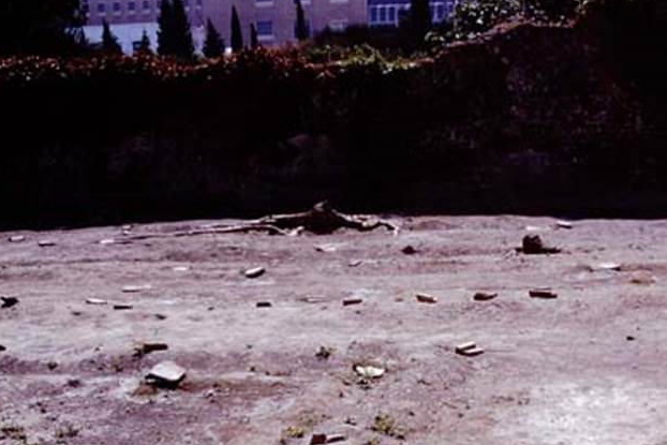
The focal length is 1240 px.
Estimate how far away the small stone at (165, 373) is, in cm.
986.7
